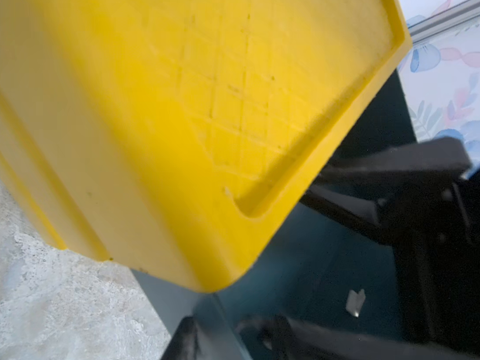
Please state the horizontal and vertical adjustment that aligns the gripper's axis with the pulled-out yellow drawer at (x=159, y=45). (Unit: cm)

left: 1.6, up: 8.0

How far away from the viewer does the pulled-out yellow drawer sit? (Unit: cm) Just the number.

6.1

